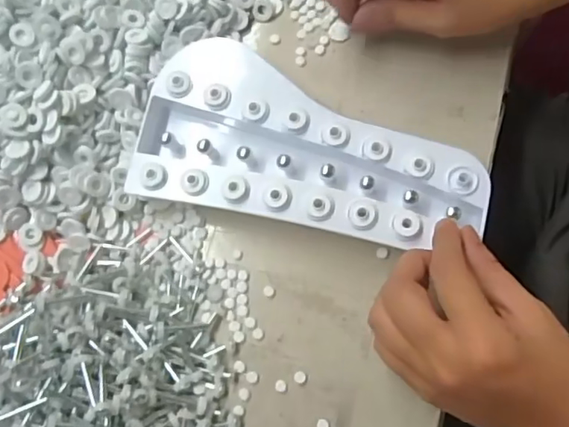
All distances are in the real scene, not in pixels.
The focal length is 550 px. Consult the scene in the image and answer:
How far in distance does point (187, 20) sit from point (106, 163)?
11.7 cm

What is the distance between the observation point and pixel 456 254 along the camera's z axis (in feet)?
0.955

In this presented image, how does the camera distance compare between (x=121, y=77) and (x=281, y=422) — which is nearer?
(x=281, y=422)

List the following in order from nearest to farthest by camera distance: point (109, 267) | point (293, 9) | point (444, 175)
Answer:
point (444, 175) → point (109, 267) → point (293, 9)

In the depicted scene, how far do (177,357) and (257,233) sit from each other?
0.097 metres

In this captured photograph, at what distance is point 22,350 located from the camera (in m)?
0.329

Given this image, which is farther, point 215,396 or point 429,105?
point 429,105

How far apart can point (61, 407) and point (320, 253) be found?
0.183 meters

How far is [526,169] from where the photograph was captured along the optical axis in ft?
1.447

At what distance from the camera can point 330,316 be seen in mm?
356

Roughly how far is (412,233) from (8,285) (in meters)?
0.266

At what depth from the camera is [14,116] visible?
345 millimetres

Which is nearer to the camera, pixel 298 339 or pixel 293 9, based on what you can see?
pixel 298 339

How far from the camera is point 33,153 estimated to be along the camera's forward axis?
35.5cm

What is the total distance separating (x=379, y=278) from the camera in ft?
1.180

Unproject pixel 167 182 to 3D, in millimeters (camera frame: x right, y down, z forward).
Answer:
(-77, -20, 356)

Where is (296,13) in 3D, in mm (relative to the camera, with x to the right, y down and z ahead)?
(9, -151, 411)

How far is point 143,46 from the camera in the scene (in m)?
0.371

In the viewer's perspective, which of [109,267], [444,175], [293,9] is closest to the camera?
[444,175]

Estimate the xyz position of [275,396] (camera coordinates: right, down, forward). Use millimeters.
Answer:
(-6, 117, 348)

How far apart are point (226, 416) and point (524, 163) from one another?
0.303 metres

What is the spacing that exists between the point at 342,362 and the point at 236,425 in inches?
3.07

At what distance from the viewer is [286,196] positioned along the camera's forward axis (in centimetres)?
34.0
